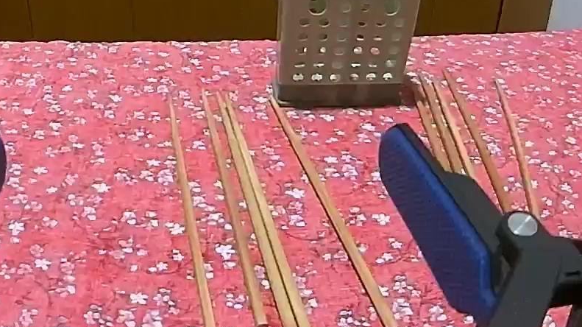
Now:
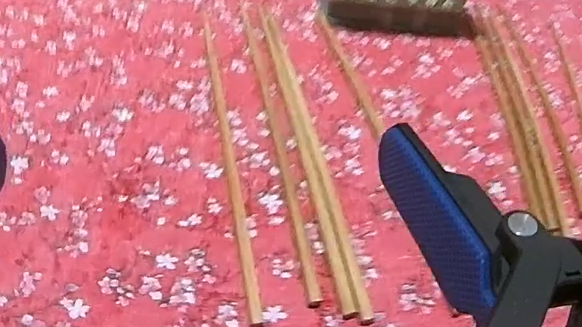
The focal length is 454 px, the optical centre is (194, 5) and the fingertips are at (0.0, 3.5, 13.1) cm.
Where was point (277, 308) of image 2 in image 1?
out of view
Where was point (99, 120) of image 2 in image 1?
[82, 192]
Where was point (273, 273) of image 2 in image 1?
[227, 305]
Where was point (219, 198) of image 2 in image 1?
[182, 249]
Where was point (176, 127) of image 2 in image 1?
[147, 196]
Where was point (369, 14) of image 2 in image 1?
[315, 93]
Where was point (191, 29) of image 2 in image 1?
[159, 116]
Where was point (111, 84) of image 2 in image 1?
[91, 163]
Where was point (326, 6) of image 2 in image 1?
[277, 90]
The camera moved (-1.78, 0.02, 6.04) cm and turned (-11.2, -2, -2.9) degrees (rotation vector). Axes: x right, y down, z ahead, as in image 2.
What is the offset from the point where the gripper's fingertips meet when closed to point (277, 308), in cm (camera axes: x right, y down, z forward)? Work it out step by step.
In image 1: out of view, so can't triangulate
Depth by eye ~ 16.7 cm
Right of the camera ~ 3.7 cm
Down from the camera ~ 13.5 cm
From the fingertips = (right, down, depth) - fingertips = (3.7, 13.5, 16.7) - (0.0, 3.5, 13.1) = (3.7, 10.0, 3.6) cm
Between the fingers? no
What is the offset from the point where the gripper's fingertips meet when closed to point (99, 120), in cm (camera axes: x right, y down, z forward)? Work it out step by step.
In image 1: (82, 192)
Lens distortion: too large to triangulate
Depth by eye ~ 26.9 cm
Right of the camera ~ -5.8 cm
Down from the camera ~ 7.1 cm
From the fingertips = (right, down, depth) - fingertips = (-5.8, 7.1, 26.9) - (0.0, 3.5, 13.1) = (-5.8, 3.6, 13.8) cm
Between the fingers? no
